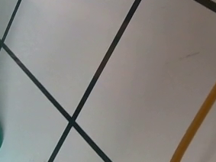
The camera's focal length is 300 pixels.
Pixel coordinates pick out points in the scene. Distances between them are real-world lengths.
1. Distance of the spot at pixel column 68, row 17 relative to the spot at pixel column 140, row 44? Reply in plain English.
Just about 6.2 cm.
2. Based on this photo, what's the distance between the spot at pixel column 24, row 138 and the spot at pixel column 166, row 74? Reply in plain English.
Looks like 12.1 cm.
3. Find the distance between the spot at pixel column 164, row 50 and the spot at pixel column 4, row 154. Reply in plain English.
Somewhere around 15.3 cm.
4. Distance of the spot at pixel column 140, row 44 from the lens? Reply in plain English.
Looks like 16.4 cm.
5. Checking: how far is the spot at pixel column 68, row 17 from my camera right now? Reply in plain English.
Maybe 20.3 cm.
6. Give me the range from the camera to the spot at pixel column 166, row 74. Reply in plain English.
I'd say 15.2 cm.
